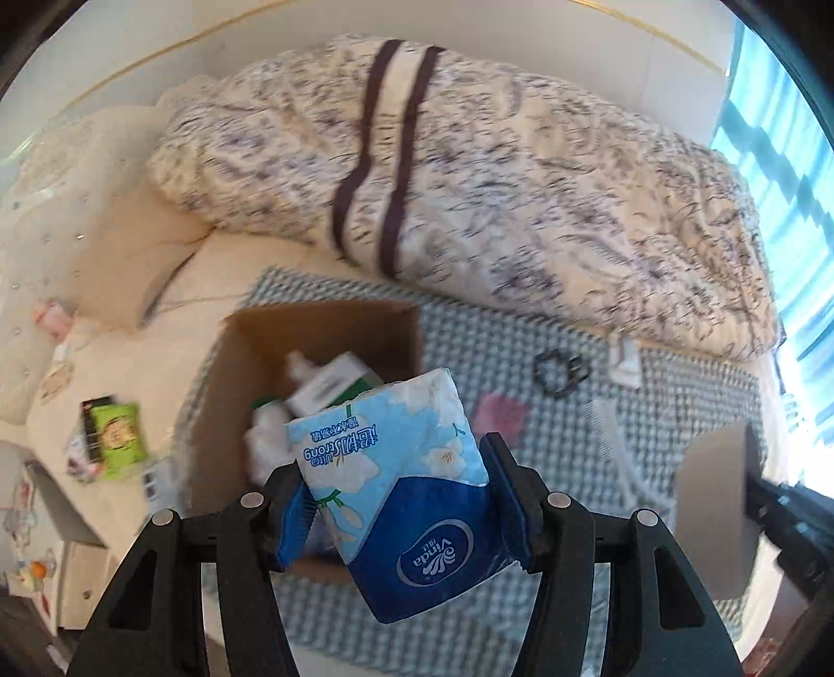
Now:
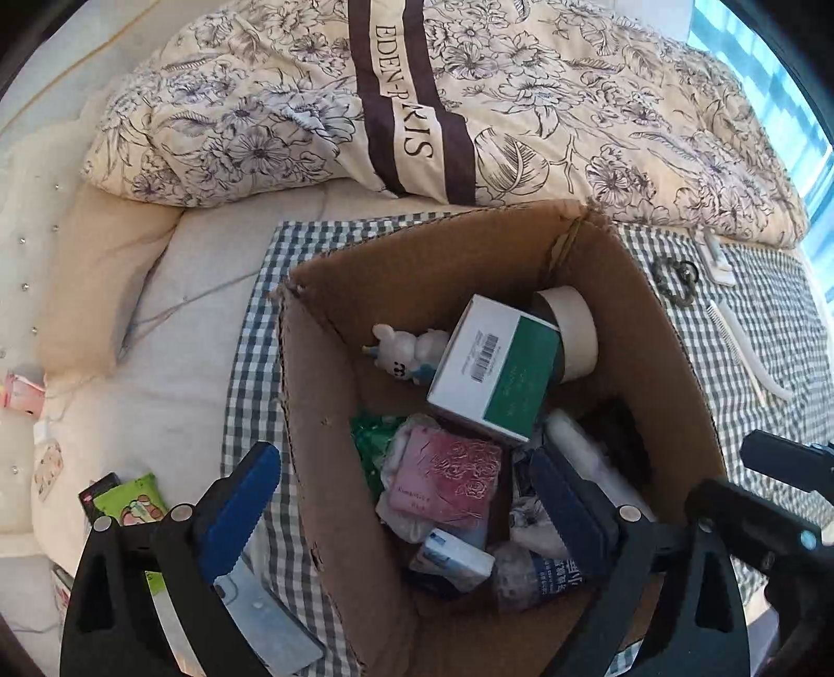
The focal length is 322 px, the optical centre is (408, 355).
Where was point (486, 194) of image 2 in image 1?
[403, 277]
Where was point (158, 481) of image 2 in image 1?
[140, 411]
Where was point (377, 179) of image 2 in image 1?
[336, 251]
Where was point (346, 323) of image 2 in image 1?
[268, 347]
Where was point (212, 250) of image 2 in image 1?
[223, 268]
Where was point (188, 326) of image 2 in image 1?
[193, 318]
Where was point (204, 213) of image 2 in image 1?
[228, 235]
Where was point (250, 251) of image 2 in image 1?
[246, 278]
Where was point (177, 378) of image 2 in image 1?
[175, 350]
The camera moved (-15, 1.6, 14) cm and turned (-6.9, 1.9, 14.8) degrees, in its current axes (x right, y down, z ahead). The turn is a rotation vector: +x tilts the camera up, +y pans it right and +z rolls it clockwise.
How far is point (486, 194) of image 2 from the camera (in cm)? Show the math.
Same point in image 1: (403, 277)
Lens distortion: too large to triangulate
Estimated depth ≈ 33.5 cm
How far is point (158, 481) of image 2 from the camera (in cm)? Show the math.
Same point in image 1: (140, 411)
Lens distortion: too large to triangulate
Estimated depth ≈ 28.1 cm
